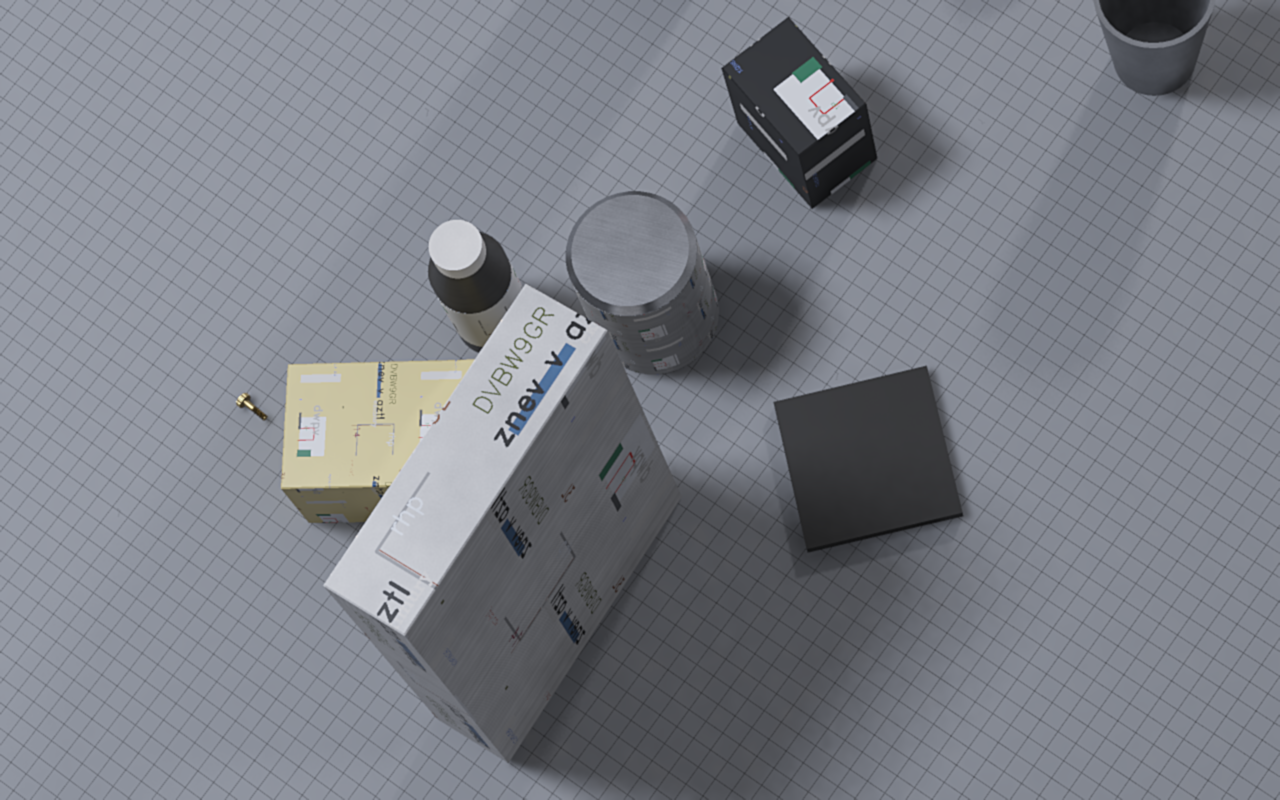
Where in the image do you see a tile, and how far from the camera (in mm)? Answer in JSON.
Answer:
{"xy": [867, 459], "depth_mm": 1979}

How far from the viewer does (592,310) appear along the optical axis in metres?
1.938

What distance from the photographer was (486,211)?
206.9 centimetres

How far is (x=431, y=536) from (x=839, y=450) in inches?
13.94

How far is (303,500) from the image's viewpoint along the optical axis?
6.490 feet

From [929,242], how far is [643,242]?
191 mm

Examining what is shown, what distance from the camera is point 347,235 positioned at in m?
2.077

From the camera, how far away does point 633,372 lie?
6.639ft

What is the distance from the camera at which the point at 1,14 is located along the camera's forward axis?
7.078ft

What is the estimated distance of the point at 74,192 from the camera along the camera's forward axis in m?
2.112

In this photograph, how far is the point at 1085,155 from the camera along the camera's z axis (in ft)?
6.649

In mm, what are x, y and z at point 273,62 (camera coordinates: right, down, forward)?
(-223, -206, 2120)

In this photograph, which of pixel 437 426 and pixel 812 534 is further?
pixel 812 534

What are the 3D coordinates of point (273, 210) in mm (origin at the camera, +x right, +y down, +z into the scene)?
(-220, -114, 2089)

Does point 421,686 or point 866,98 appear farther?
point 866,98

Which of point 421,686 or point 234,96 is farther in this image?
point 234,96

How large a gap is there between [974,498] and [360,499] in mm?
348

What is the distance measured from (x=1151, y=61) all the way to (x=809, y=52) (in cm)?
19.3

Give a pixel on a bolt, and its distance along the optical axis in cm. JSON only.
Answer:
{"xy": [250, 406], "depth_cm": 204.4}
